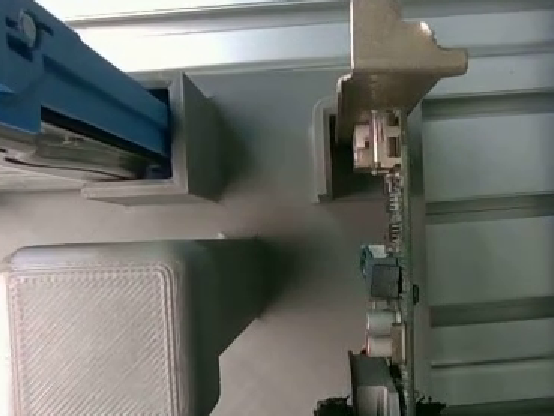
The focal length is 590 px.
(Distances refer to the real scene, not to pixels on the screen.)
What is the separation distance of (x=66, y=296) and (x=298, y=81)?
158mm

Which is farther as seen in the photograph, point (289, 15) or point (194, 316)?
point (289, 15)

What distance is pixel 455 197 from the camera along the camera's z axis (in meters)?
0.222

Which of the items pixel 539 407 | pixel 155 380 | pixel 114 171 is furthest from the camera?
pixel 539 407

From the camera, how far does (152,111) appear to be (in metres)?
0.176

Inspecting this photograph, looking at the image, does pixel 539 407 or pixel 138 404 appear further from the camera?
pixel 539 407

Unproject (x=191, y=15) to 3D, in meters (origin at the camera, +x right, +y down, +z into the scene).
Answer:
(-0.032, -0.074, 0.238)

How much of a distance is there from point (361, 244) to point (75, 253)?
0.485 ft

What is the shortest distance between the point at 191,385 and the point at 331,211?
0.144 m

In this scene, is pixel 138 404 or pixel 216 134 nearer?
pixel 138 404

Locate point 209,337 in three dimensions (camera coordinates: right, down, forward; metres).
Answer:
(-0.010, 0.020, 0.092)

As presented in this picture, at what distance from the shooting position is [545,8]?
0.724ft

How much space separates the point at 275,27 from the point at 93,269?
0.556ft

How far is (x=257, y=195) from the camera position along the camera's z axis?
226 millimetres

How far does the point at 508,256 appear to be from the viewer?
0.219 meters

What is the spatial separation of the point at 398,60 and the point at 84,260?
0.223 feet

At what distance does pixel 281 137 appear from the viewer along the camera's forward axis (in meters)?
0.226

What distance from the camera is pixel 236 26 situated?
23.5 cm

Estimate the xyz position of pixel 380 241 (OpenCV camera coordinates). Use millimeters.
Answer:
(39, 12, 220)

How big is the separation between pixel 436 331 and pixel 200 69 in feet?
0.446

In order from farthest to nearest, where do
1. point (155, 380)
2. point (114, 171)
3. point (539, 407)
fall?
point (539, 407)
point (114, 171)
point (155, 380)

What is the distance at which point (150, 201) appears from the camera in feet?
0.718

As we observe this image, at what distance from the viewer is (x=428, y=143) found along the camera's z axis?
0.737ft
